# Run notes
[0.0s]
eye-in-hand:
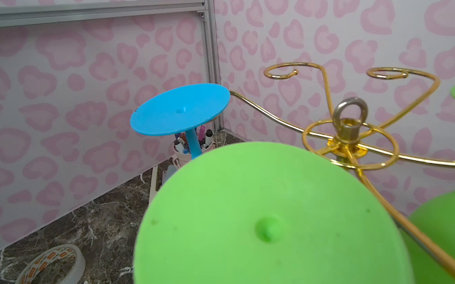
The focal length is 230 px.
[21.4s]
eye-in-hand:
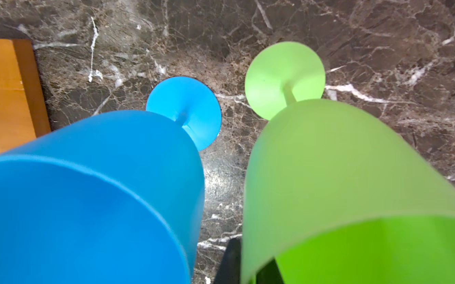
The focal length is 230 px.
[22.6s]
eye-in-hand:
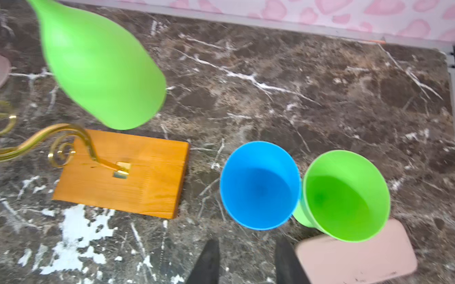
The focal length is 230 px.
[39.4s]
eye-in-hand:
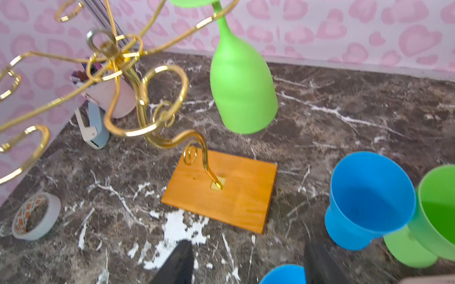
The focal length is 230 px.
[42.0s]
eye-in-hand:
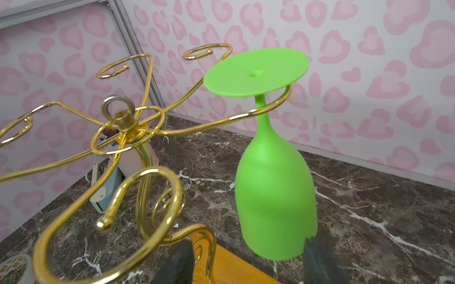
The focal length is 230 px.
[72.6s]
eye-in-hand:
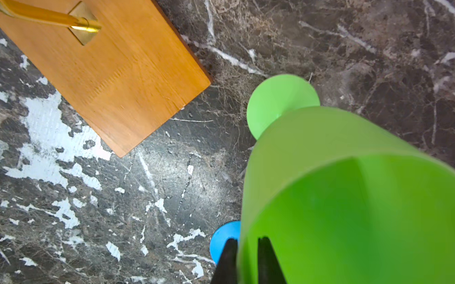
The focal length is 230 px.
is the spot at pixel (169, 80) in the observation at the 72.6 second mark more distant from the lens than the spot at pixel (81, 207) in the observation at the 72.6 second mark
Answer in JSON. {"answer": false}
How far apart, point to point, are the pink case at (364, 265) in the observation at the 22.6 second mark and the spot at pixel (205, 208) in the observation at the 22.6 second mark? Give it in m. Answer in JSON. {"answer_m": 0.250}
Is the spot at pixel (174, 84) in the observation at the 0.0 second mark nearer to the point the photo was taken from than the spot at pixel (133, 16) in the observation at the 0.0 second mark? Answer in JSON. {"answer": false}
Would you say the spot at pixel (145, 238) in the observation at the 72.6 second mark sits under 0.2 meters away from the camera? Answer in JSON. {"answer": false}
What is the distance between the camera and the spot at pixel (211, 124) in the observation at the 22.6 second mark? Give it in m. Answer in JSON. {"answer_m": 0.442}
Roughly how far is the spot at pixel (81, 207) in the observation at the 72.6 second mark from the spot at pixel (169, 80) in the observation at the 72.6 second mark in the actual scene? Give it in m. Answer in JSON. {"answer_m": 0.188}
